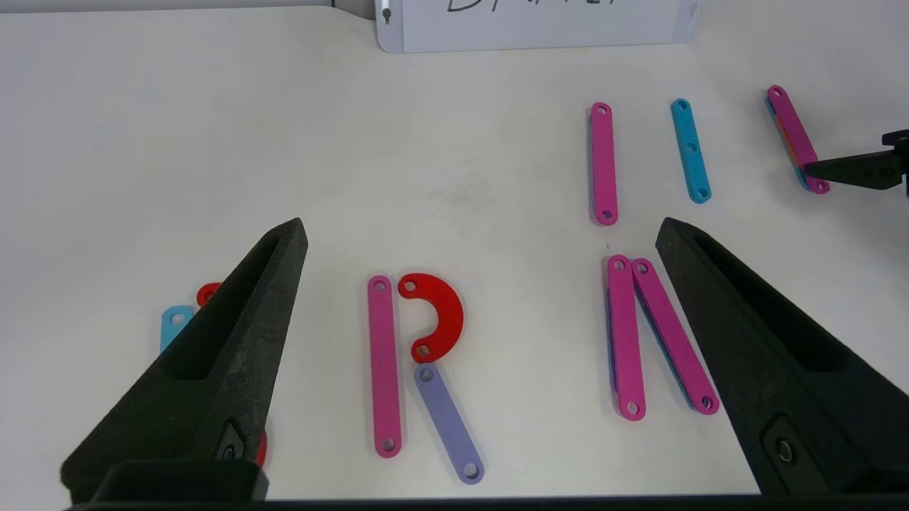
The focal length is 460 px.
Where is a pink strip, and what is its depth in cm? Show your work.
Location: (380, 292)
Endpoints: (379, 275), (388, 457)
Apparent size = sqrt((388 - 379)^2 + (457 - 275)^2) = 182 px
Real size: about 12.9 cm
Depth = focal length * real size / apparent size = 460 * 12.9 / 182 = 32.6 cm
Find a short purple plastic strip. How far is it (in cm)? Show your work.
Location: (434, 392)
Endpoints: (421, 364), (476, 482)
Apparent size = sqrt((476 - 421)^2 + (482 - 364)^2) = 130 px
Real size: about 8.8 cm
Depth = focal length * real size / apparent size = 460 * 8.8 / 130 = 31.1 cm
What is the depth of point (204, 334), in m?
0.083
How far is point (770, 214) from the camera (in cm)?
43.4
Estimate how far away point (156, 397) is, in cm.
7.1
